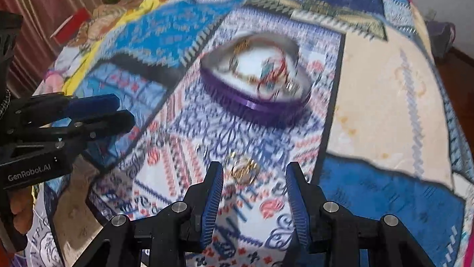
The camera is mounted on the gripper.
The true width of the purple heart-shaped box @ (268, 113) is 8.6 cm.
